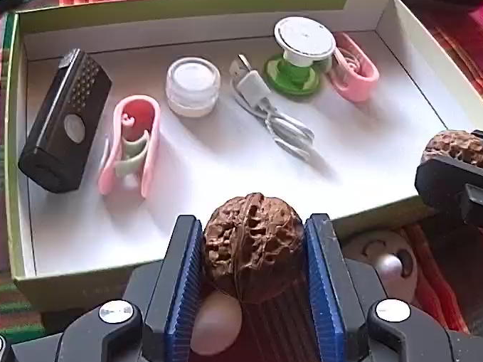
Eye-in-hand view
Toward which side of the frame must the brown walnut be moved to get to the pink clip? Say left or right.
Left.

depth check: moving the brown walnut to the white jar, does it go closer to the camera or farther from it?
Farther.

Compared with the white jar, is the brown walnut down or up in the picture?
Down.

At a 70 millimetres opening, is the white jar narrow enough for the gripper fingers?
Yes.

